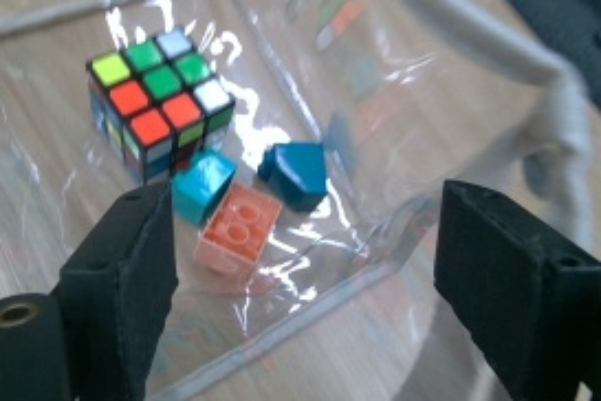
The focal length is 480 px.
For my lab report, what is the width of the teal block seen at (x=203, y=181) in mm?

About 25 millimetres.

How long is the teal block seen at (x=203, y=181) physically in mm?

About 38 millimetres.

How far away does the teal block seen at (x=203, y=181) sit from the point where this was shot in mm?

About 250 millimetres.

